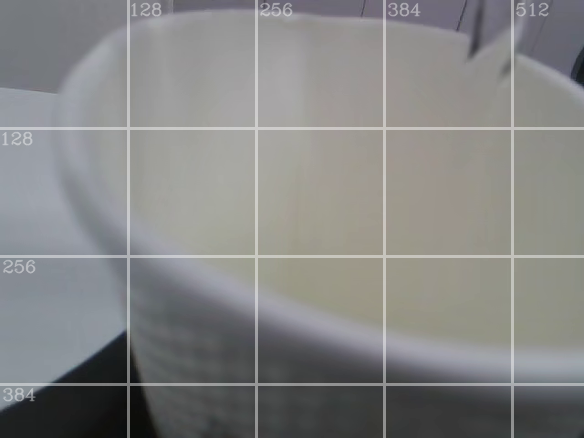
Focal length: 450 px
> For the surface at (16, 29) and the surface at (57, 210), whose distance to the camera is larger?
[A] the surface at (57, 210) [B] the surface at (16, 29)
[B] the surface at (16, 29)
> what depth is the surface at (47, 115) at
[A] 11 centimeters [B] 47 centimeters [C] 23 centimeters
[B] 47 centimeters
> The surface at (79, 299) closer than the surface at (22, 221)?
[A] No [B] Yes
[B] Yes
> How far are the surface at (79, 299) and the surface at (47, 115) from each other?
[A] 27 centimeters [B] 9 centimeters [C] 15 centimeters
[A] 27 centimeters
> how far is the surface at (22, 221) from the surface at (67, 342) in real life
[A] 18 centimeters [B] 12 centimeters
[B] 12 centimeters
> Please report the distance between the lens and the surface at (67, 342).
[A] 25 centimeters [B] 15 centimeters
[A] 25 centimeters
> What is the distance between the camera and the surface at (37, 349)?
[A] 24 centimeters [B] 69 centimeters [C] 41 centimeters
[A] 24 centimeters
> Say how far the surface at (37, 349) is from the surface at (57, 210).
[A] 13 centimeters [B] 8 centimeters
[A] 13 centimeters
